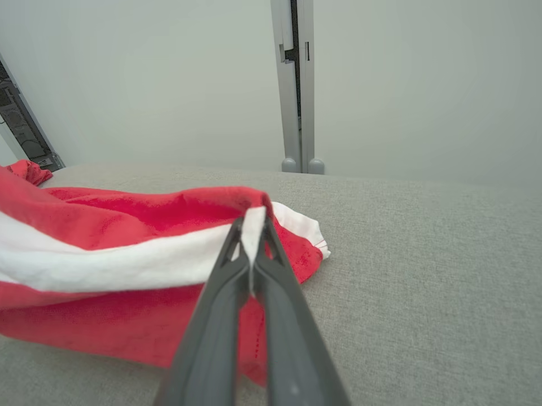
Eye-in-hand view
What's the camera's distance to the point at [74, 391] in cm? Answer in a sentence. The camera is 18.9 cm from the point at [74, 391].
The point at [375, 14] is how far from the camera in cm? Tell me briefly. Depth: 50.9 cm.
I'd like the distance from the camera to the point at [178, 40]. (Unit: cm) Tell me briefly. Approximately 63.8 cm.
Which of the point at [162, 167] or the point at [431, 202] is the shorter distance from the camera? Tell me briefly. the point at [431, 202]
